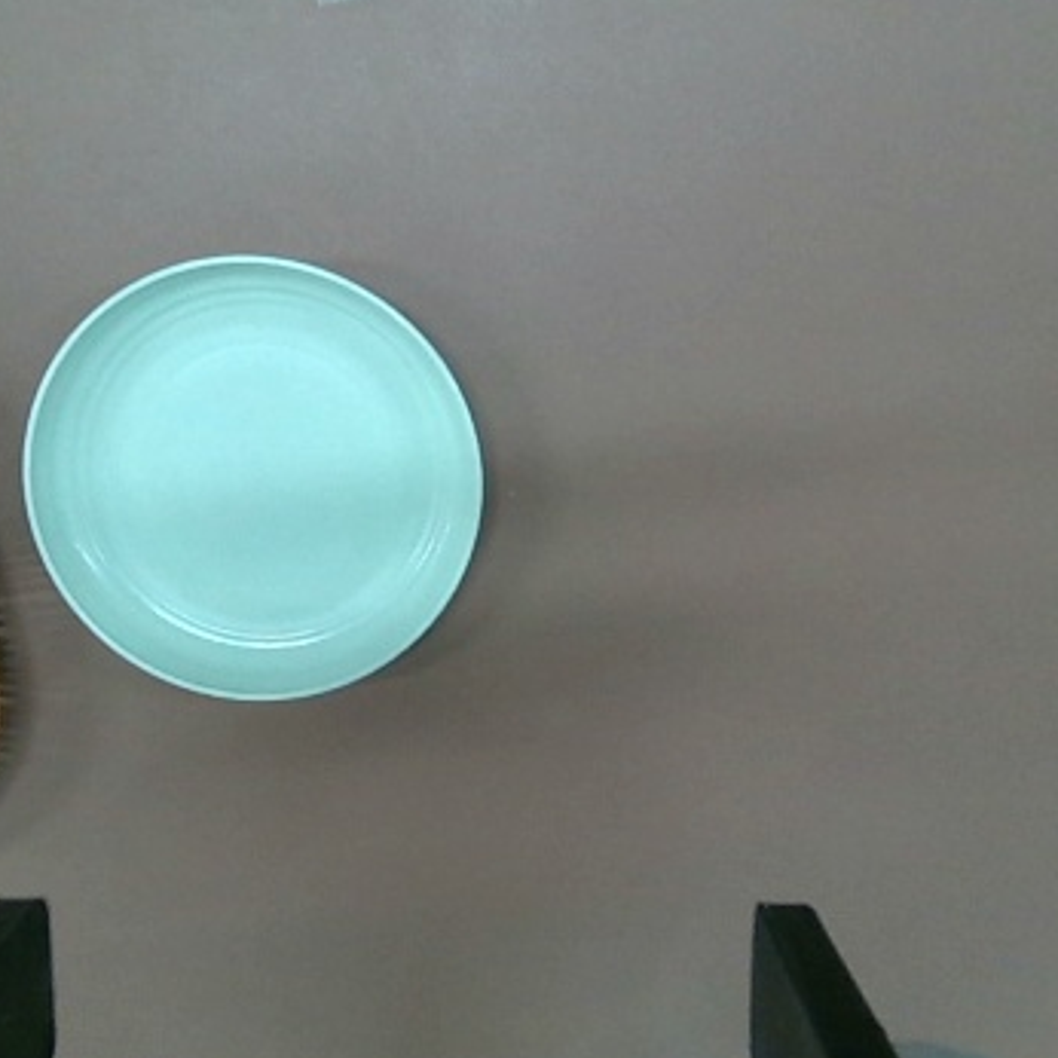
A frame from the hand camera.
Assuming x increases rightward, does the mint-green plate at (249, 451) have a larger x-coordinate than the image's centre pixel?
A) no B) yes
A)
Someone facing the camera is told to glance toward the mint-green plate at (249, 451). With 12 o'clock straight ahead, should they glance nearer 3 o'clock or 9 o'clock?
A) 3 o'clock B) 9 o'clock
A)
